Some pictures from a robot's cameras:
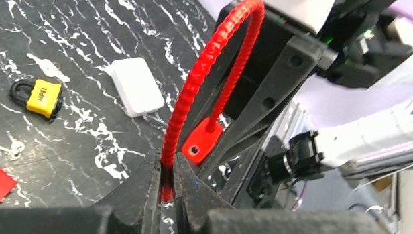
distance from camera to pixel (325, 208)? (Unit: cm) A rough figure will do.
Roughly 77cm from the viewpoint.

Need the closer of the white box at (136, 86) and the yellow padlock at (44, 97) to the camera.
That would be the yellow padlock.

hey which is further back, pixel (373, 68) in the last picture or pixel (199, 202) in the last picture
Pixel (373, 68) in the last picture is deeper.

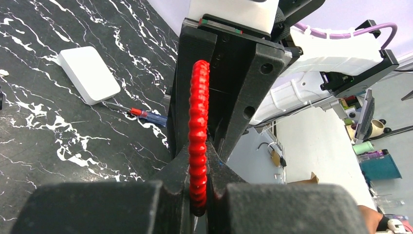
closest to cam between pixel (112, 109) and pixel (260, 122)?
Going with pixel (112, 109).

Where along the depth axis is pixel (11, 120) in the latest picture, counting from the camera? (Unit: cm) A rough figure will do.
Its depth is about 29cm.

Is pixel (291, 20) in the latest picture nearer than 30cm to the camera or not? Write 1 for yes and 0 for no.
1

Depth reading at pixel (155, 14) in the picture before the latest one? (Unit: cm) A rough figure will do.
Depth: 65cm.

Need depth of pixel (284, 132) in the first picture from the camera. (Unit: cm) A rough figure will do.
That's 80cm.

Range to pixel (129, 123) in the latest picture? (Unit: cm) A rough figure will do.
About 44cm from the camera.

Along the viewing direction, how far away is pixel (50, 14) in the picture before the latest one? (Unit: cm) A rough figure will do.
Somewhere near 47cm.

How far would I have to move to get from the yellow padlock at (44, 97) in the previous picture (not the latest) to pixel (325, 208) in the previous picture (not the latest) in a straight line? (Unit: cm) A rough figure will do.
Close to 71cm.

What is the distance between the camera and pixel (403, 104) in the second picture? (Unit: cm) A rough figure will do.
254cm from the camera.

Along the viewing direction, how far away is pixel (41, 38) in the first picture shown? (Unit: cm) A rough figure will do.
Maybe 44cm.

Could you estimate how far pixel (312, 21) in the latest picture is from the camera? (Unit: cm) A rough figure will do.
That's 64cm.

